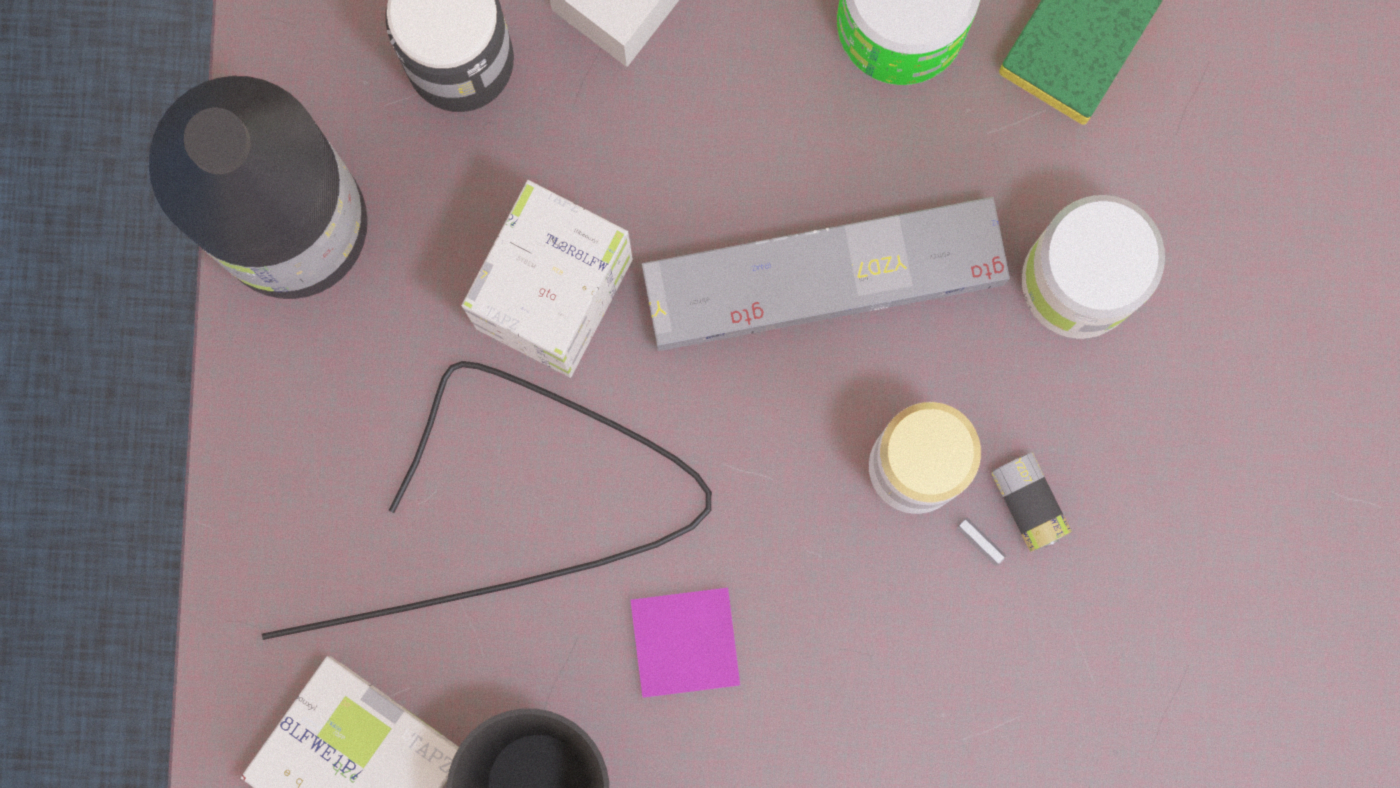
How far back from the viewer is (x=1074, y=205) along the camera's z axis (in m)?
1.885

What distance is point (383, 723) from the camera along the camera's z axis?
6.408ft

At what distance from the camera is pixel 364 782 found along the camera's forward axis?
1.951 m

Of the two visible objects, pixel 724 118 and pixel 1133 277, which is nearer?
pixel 1133 277

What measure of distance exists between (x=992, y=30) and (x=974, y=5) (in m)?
0.110

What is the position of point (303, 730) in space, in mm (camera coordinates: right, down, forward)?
(-219, 186, 1953)

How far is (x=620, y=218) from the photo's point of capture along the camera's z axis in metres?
2.006

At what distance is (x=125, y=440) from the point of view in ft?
8.669

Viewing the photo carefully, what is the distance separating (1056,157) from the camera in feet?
6.590

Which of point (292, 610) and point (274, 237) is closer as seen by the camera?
point (274, 237)

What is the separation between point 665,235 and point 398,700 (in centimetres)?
30.2

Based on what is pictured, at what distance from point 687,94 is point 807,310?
0.148m

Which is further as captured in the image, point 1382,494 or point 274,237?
point 1382,494

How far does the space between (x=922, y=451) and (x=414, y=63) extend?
13.35 inches

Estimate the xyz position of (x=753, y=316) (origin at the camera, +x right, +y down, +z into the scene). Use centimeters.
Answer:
(3.0, -4.3, 196.5)

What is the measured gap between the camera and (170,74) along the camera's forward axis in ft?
8.742

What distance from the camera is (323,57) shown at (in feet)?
6.605
